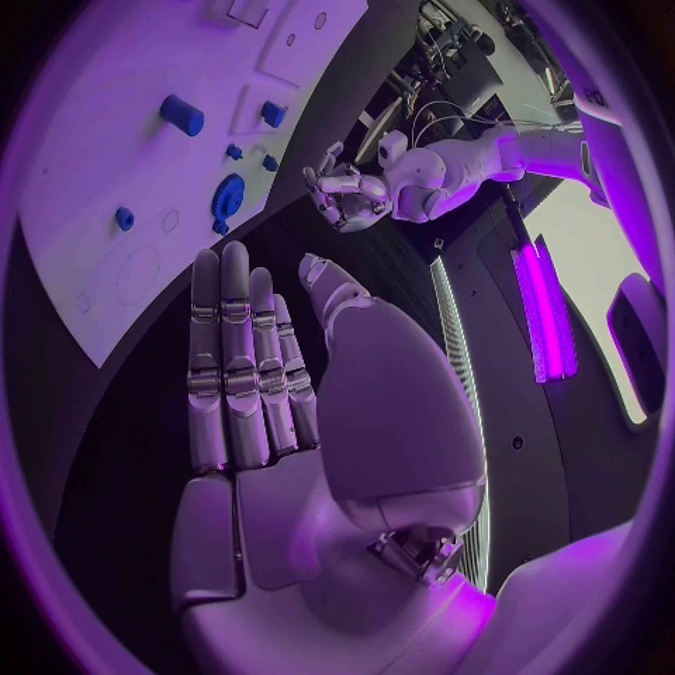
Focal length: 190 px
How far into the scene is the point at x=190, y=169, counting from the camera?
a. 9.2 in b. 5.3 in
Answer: b
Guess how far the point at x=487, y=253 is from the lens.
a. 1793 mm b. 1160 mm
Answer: a
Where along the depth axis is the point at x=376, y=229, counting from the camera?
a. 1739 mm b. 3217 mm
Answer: a
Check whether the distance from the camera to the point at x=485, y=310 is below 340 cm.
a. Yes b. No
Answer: a
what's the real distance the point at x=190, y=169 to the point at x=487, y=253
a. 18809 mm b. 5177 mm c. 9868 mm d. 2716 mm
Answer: d
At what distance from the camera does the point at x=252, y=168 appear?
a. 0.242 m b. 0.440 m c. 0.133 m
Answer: a
